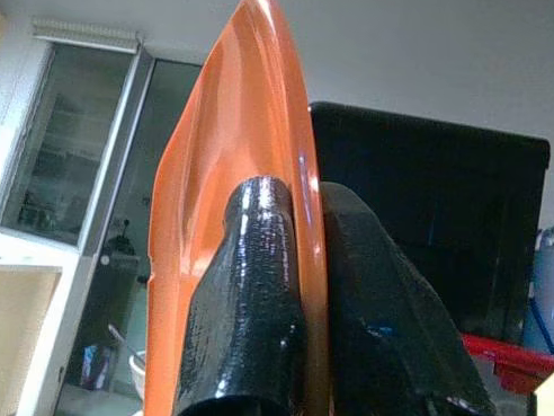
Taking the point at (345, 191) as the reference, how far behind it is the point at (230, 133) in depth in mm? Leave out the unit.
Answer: 71
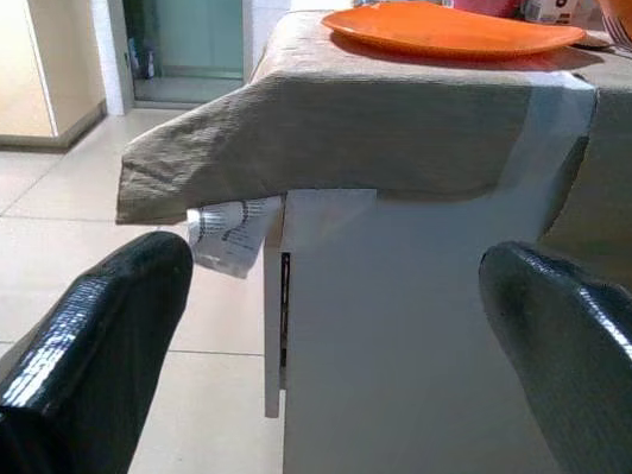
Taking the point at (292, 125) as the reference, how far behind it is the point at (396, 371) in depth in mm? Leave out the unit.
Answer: 175
